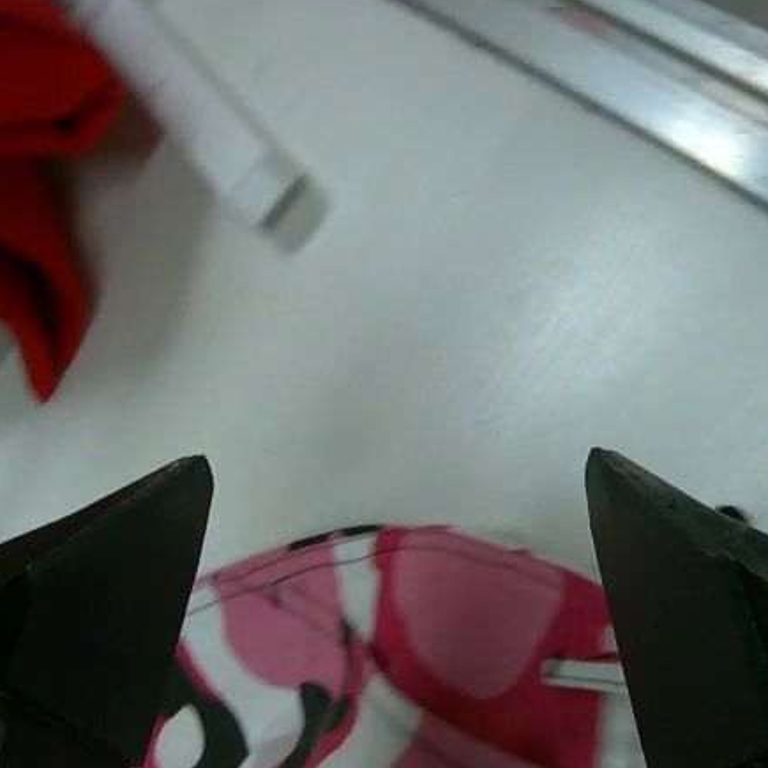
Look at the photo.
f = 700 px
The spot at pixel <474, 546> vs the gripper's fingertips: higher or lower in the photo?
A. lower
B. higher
A

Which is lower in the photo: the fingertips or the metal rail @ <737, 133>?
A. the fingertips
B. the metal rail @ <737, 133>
A

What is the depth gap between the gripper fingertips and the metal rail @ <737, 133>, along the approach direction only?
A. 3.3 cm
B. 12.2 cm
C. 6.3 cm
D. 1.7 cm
B

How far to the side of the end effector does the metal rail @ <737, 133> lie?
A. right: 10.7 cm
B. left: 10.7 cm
A

